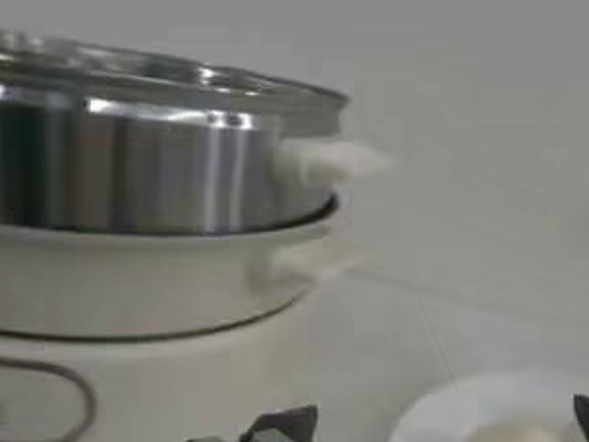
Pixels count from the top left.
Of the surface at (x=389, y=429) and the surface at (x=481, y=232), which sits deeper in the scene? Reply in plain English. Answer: Looks like the surface at (x=481, y=232).
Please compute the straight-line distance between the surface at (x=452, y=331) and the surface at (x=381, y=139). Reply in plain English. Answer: ~21.5 centimeters
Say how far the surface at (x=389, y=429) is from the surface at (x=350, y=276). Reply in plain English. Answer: Best guess: 25.0 centimeters.
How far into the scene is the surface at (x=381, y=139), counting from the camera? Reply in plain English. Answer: Its depth is about 67.3 centimeters.
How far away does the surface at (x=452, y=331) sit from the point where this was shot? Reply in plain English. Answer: 65.5 centimeters from the camera.
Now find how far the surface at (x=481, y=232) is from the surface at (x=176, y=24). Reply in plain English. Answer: It's about 40.1 centimeters.
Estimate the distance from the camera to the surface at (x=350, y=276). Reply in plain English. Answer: It's about 68.9 centimeters away.
